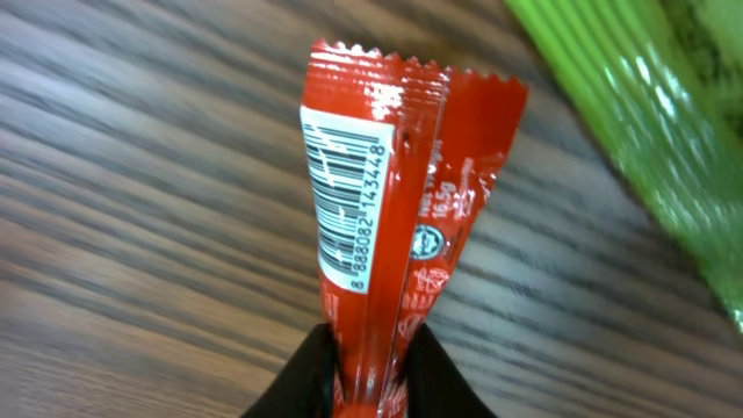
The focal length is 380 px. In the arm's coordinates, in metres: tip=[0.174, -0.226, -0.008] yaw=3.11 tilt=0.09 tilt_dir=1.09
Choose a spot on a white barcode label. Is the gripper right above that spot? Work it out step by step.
White barcode label: pixel (346, 141)
Going straight down, the gripper lands at: (368, 343)
Offset right in the image ≈ -0.004 m
Offset up in the image ≈ 0.055 m
Image right, in the arm's axes = (cos(yaw), sin(yaw)) = (cos(3.11), sin(3.11)) = (-1.000, 0.032)
Image up, in the arm's axes = (-sin(yaw), cos(yaw)) = (-0.032, -1.000)
Move = offset right × image right + offset up × image up = -0.004 × (-1.000, 0.032) + 0.055 × (-0.032, -1.000) = (0.002, -0.055) m
New position = tip + move = (0.174, -0.226) + (0.002, -0.055) = (0.176, -0.281) m
Distance to move = √(0.002² + (-0.055)²) = 0.055 m
Lined up (within 0.02 m)? 0.055 ≥ 0.02, so no
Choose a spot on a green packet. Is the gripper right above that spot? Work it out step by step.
Green packet: pixel (643, 56)
Going straight down, the gripper lands at: (368, 343)
Offset right in the image ≈ 0.045 m
Offset up in the image ≈ 0.068 m
Image right, in the arm's axes = (cos(yaw), sin(yaw)) = (cos(3.11), sin(3.11)) = (-1.000, 0.032)
Image up, in the arm's axes = (-sin(yaw), cos(yaw)) = (-0.032, -1.000)
Move = offset right × image right + offset up × image up = 0.045 × (-1.000, 0.032) + 0.068 × (-0.032, -1.000) = (-0.047, -0.067) m
New position = tip + move = (0.174, -0.226) + (-0.047, -0.067) = (0.127, -0.293) m
Distance to move = √((-0.047)² + (-0.067)²) = 0.082 m
Lined up (within 0.02 m)? 0.082 ≥ 0.02, so no
